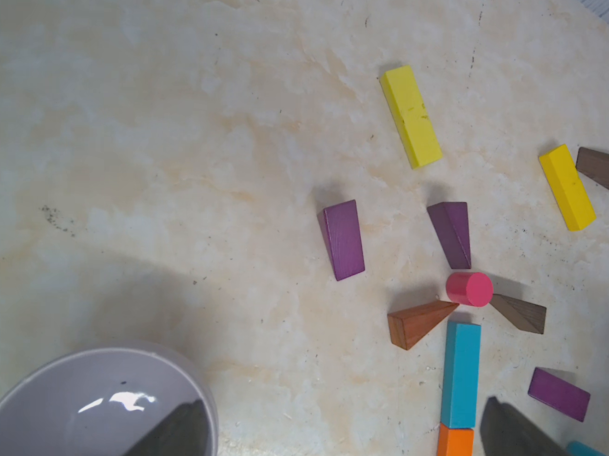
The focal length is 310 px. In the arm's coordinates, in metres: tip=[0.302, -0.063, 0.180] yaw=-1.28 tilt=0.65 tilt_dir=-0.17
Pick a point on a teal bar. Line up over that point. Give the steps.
Teal bar: at (464, 335)
Spot straight below the gripper: (270, 325)
Gap right in the picture ≈ 0.180 m
Gap up in the picture ≈ -0.016 m
Picture right, in the arm's axes = (cos(yaw), sin(yaw)) = (cos(-1.28), sin(-1.28)) = (0.287, -0.958)
Picture up, in the arm's axes = (-sin(yaw), cos(yaw)) = (0.958, 0.287)
Move = gap right × picture right + gap up × picture up = 0.180 × (0.287, -0.958) + (-0.016) × (0.958, 0.287) = (0.036, -0.177) m
New position = tip + move = (0.302, -0.063) + (0.036, -0.177) = (0.338, -0.240) m
Length of the move = √(0.036² + (-0.177)²) = 0.181 m
Lined up to begin with (within 0.02 m)? 0.181 ≥ 0.02, so no
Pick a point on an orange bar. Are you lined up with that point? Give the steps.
Orange bar: at (455, 438)
Spot straight below the gripper: (270, 325)
Gap right in the picture ≈ 0.167 m
Gap up in the picture ≈ -0.102 m
Picture right, in the arm's axes = (cos(yaw), sin(yaw)) = (cos(-1.28), sin(-1.28)) = (0.287, -0.958)
Picture up, in the arm's axes = (-sin(yaw), cos(yaw)) = (0.958, 0.287)
Move = gap right × picture right + gap up × picture up = 0.167 × (0.287, -0.958) + (-0.102) × (0.958, 0.287) = (-0.050, -0.189) m
New position = tip + move = (0.302, -0.063) + (-0.050, -0.189) = (0.252, -0.252) m
Length of the move = √((-0.050)² + (-0.189)²) = 0.196 m
Lined up (within 0.02 m)? 0.196 ≥ 0.02, so no
